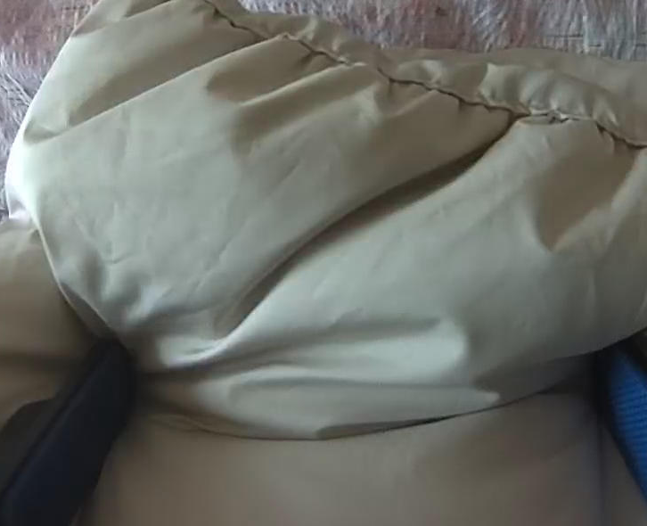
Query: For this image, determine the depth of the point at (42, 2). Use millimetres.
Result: From the lens, the point at (42, 2) is about 145mm away.
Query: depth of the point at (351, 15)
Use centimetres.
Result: Seen from the camera, the point at (351, 15) lies at a depth of 13.0cm.
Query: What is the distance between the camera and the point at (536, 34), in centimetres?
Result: Seen from the camera, the point at (536, 34) lies at a depth of 12.7cm.
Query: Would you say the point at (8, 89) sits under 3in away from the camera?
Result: No
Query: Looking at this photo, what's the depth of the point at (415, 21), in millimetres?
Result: The z-distance from the camera to the point at (415, 21) is 128mm.
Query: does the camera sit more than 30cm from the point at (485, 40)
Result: No
